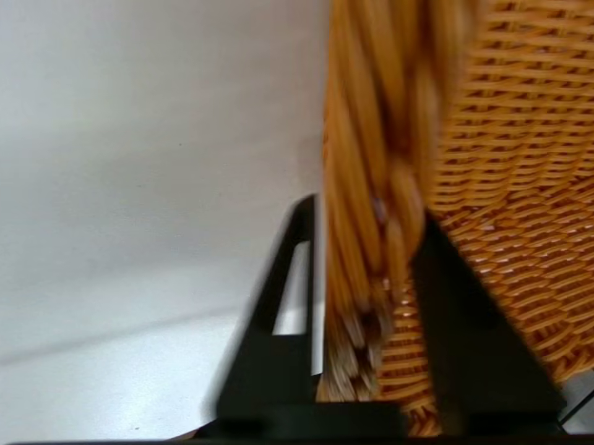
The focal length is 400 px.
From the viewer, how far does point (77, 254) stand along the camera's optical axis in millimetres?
152

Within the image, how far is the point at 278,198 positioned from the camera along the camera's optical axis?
16.3cm

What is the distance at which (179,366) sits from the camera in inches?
8.38

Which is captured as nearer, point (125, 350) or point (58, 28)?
point (58, 28)

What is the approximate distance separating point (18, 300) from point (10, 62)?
0.292ft

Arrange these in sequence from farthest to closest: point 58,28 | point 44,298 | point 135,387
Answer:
point 135,387 > point 44,298 > point 58,28

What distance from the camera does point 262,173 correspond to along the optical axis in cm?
15.3

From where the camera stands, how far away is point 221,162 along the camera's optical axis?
145 millimetres

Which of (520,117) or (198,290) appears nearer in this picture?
(520,117)

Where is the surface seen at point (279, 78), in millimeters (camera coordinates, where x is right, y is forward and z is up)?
(-5, 133, 47)

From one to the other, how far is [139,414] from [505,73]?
0.248 m

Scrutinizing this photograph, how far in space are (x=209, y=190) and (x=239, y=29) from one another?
0.185ft

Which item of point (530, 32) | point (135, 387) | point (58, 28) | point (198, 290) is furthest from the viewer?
point (135, 387)

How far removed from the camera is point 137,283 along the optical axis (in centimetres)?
16.9

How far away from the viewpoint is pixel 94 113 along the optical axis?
12.3 centimetres

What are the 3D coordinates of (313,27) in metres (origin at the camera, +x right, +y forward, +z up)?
(0.005, 0.125, 0.061)

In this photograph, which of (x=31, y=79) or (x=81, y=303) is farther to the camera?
(x=81, y=303)

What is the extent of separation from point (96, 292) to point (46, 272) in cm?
2.0

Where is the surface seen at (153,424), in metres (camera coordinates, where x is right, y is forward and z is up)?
(-0.084, 0.241, -0.119)

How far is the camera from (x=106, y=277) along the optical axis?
6.38 inches

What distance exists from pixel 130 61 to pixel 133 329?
11.8 centimetres

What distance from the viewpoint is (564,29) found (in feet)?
0.452

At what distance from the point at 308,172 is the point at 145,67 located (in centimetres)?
6.7
